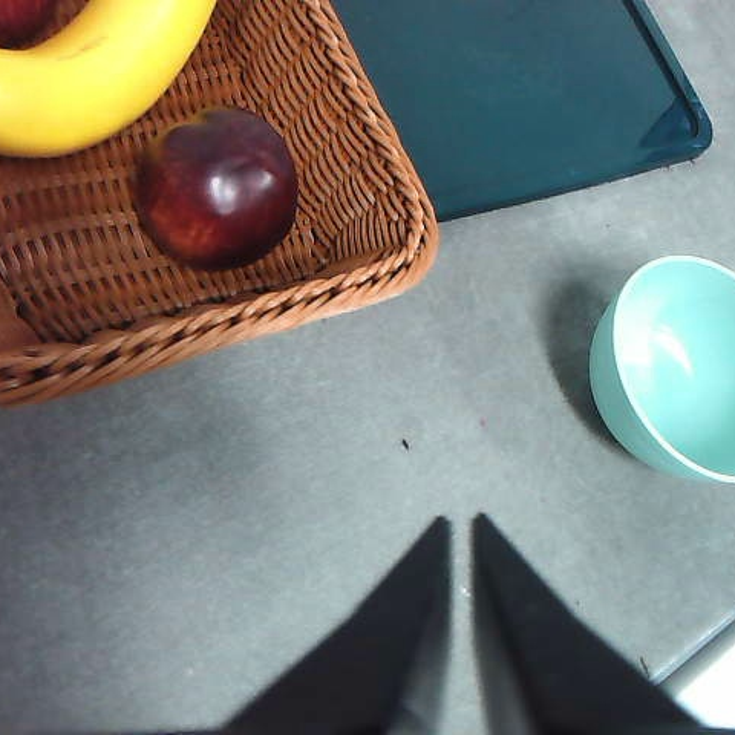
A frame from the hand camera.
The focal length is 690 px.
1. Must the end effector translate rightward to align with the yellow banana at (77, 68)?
No
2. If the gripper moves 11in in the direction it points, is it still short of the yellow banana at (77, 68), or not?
No
